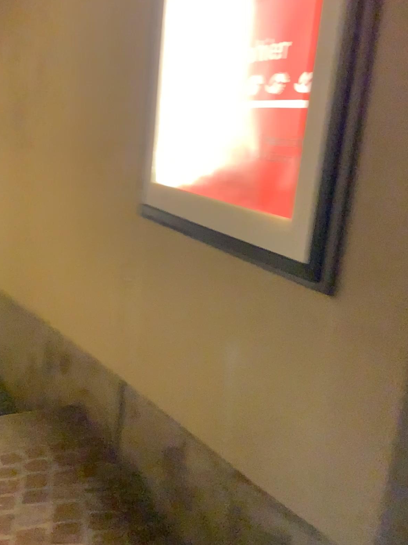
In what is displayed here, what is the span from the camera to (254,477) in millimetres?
1439

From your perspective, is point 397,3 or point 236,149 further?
point 236,149

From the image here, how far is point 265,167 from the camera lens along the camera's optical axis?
1487 mm

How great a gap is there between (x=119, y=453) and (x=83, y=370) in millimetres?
477

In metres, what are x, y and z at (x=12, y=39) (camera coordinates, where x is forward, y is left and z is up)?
(3.70, 1.30, 1.58)

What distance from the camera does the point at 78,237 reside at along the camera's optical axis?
105 inches

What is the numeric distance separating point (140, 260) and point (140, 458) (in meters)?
0.73

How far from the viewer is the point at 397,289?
1.02m

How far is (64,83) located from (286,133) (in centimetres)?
176

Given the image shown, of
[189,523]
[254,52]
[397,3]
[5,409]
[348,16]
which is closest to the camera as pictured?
[397,3]

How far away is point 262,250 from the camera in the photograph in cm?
131

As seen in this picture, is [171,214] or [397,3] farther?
[171,214]

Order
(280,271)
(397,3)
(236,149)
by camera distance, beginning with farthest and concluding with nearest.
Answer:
(236,149)
(280,271)
(397,3)

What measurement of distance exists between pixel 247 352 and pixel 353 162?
0.58 metres

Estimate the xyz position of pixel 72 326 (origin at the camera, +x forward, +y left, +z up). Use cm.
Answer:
(274, 65, -26)

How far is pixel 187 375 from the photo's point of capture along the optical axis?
173cm

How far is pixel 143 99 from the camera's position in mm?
1927

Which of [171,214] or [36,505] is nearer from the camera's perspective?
[171,214]

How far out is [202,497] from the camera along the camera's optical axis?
66.0 inches

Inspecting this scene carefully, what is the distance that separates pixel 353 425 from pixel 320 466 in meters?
0.16

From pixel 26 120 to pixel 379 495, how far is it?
3127 mm

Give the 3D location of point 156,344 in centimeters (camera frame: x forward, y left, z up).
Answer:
(192, 17, -25)

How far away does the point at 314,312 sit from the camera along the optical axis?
3.97 ft
